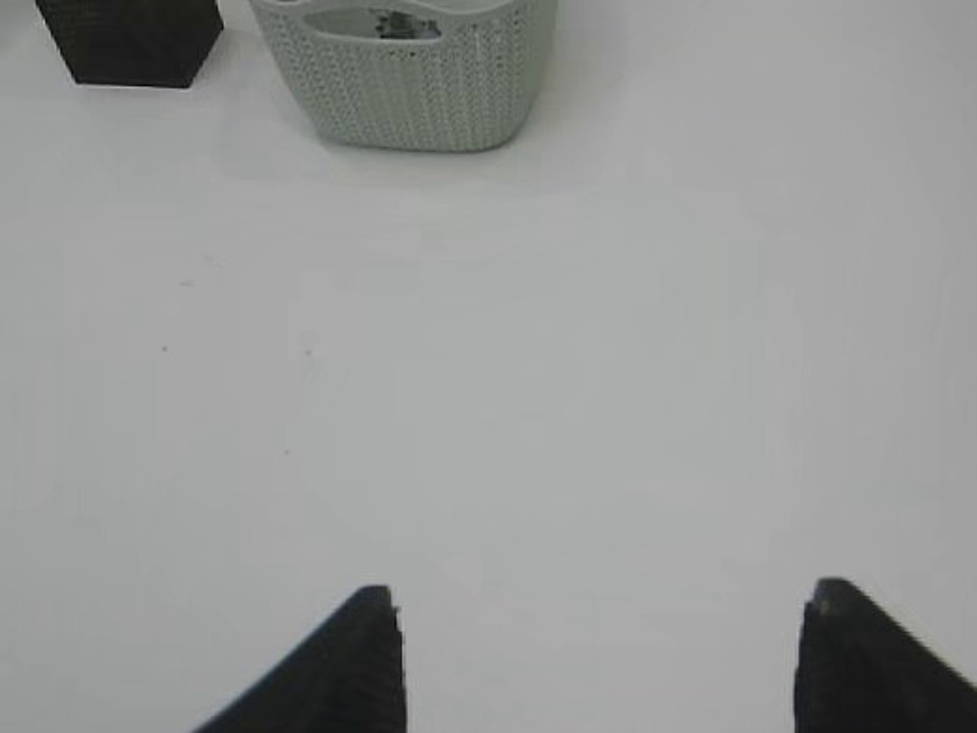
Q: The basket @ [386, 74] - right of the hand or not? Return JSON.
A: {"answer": false}
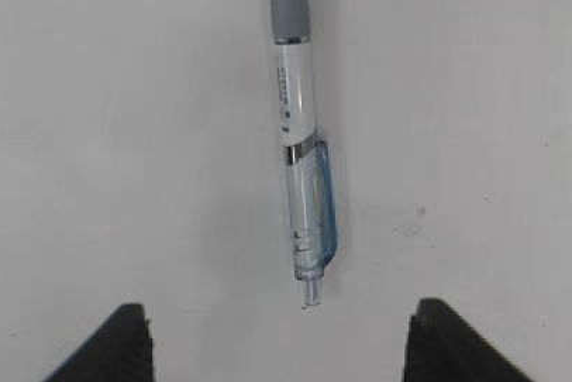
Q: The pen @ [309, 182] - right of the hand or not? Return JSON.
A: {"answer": true}
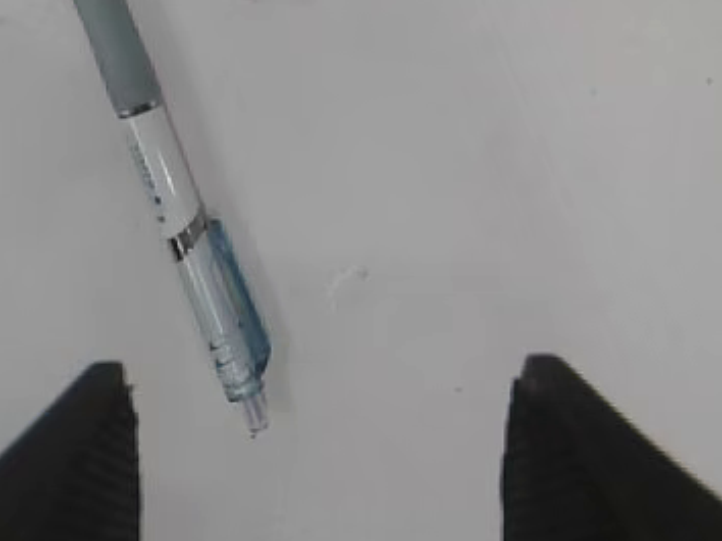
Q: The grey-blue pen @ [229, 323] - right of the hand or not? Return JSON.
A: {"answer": false}
